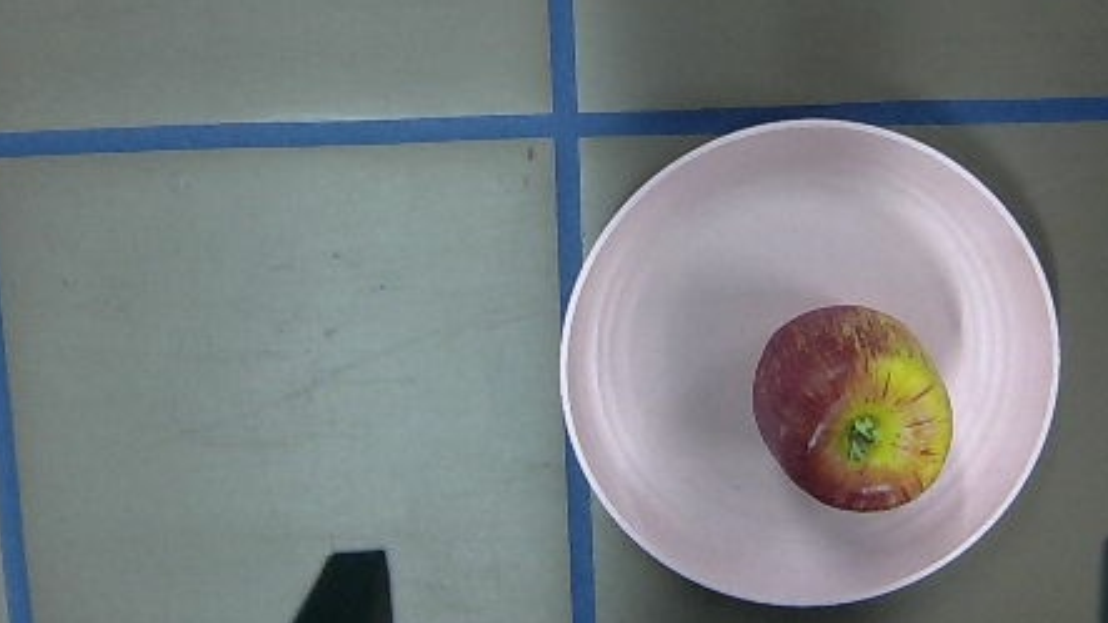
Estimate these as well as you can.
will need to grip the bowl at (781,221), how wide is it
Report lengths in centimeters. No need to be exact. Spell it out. twenty centimetres
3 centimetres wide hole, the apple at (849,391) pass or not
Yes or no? no
